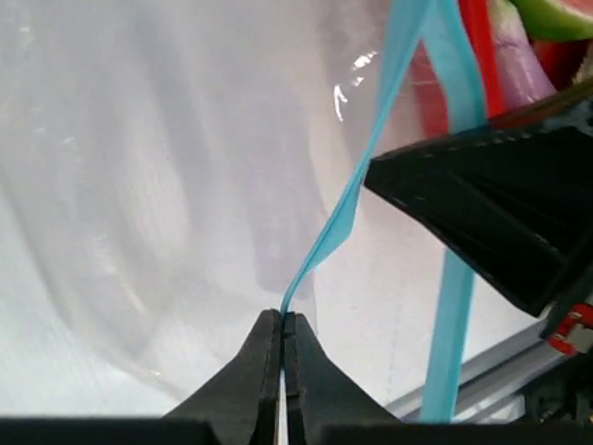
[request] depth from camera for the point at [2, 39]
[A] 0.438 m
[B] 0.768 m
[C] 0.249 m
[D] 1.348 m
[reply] [C]
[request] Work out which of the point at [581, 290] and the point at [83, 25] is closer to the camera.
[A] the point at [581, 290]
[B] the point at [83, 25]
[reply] [A]
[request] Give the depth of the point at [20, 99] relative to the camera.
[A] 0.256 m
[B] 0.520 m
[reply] [A]
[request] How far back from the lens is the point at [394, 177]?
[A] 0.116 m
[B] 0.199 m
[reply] [B]
